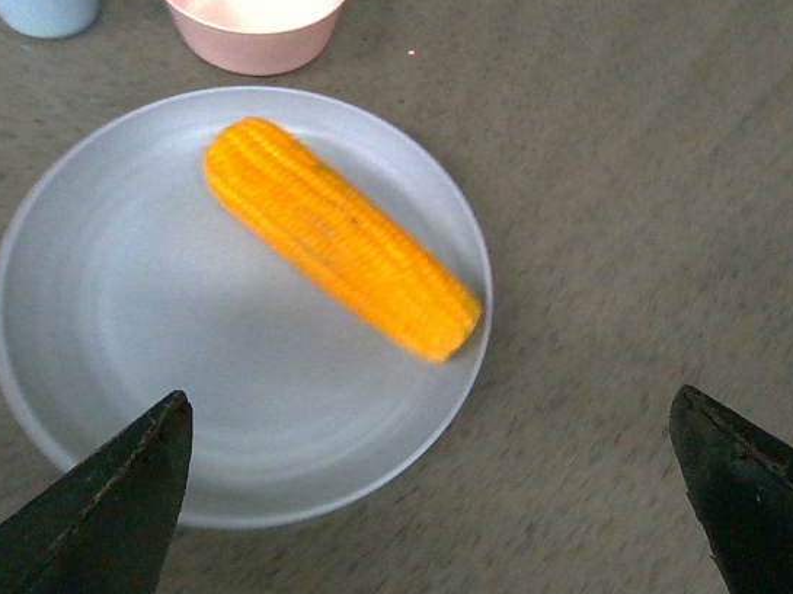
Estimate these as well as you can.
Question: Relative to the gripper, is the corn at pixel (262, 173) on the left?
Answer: yes

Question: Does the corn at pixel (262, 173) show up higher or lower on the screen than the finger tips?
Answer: higher

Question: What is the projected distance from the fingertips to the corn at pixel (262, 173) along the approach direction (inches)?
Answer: 7.2 inches

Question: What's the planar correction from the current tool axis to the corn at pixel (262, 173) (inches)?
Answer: left: 2.5 inches, down: 1.0 inches

